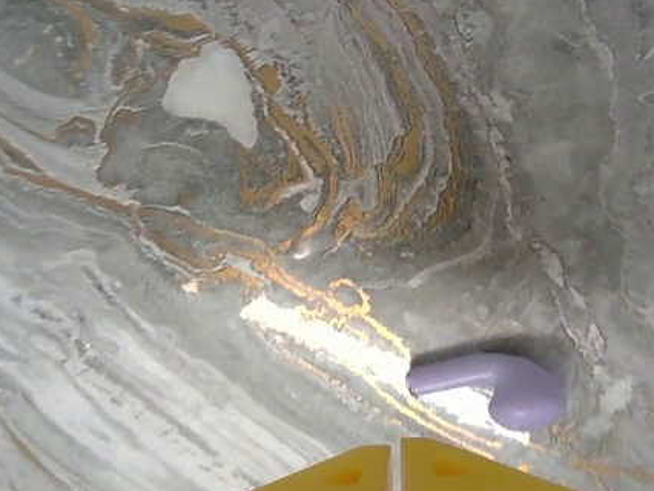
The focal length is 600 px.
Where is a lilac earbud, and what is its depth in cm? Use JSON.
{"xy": [528, 402], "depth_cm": 12.6}
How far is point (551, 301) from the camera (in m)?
0.123
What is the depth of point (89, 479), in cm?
15.9
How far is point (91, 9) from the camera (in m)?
0.121
